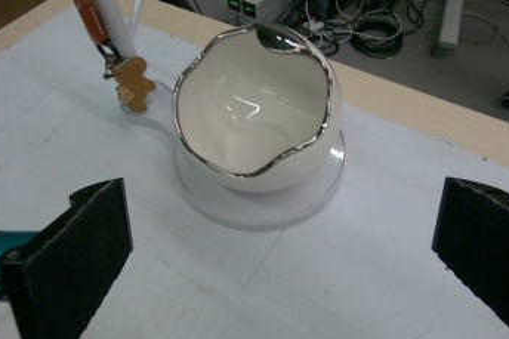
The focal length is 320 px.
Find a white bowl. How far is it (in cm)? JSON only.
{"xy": [256, 95], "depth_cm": 30.2}
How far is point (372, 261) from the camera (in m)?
0.26
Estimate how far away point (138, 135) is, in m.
0.35
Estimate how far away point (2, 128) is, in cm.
37.1
